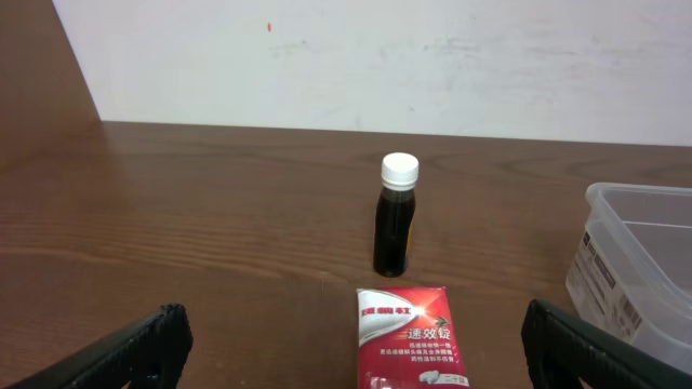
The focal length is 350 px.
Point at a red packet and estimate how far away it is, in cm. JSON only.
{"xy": [411, 335], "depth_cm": 23.7}
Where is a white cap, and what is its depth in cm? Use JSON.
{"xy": [399, 170], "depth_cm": 27.7}
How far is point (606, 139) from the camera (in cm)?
56.5
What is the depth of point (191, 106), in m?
0.630
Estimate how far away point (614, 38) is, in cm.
48.5
